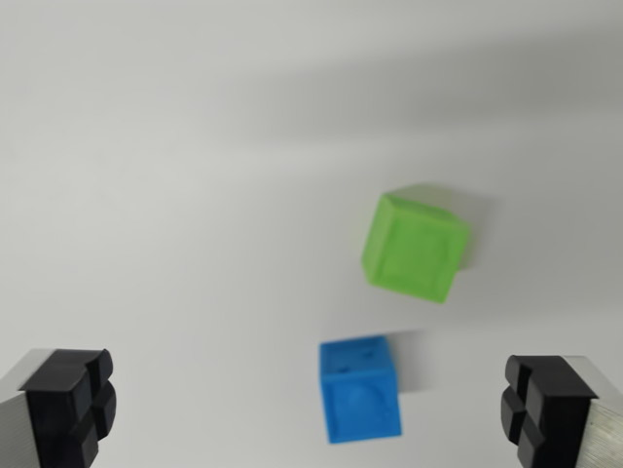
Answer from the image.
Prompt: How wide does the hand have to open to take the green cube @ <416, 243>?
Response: 67 millimeters

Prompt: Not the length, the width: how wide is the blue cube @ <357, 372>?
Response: 54 millimeters

